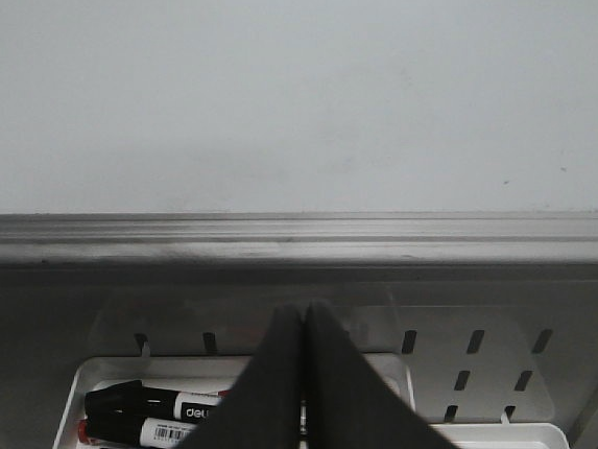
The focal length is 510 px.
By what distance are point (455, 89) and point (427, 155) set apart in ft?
0.090

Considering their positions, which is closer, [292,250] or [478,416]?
[292,250]

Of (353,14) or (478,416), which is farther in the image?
(478,416)

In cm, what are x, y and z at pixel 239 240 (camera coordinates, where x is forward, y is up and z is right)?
(19.2, -0.6, -2.2)

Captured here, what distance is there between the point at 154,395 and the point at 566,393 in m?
0.264

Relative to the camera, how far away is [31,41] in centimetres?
19.8

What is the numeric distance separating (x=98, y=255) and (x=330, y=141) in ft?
0.316

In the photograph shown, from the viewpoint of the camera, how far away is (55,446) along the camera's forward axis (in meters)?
0.296

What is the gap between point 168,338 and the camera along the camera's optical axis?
315mm

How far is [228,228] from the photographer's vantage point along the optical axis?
0.194 meters

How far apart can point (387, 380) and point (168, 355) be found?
0.447 feet

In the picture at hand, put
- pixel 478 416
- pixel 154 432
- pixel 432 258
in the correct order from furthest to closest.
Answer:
1. pixel 478 416
2. pixel 154 432
3. pixel 432 258

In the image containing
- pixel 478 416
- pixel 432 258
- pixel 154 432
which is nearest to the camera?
pixel 432 258

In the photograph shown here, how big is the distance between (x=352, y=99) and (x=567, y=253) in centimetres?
9.8

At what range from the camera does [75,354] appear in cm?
32.1

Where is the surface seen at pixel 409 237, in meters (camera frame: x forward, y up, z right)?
(0.191, -0.005, 0.041)

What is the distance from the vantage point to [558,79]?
193mm

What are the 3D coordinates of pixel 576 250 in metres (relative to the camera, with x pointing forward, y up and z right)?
(0.190, -0.009, 0.103)

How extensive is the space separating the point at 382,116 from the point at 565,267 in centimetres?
8.9

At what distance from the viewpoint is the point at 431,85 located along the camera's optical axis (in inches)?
7.65

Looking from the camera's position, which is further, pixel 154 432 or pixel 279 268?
pixel 154 432

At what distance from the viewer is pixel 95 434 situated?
296 mm

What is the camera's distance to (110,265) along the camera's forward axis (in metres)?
0.192
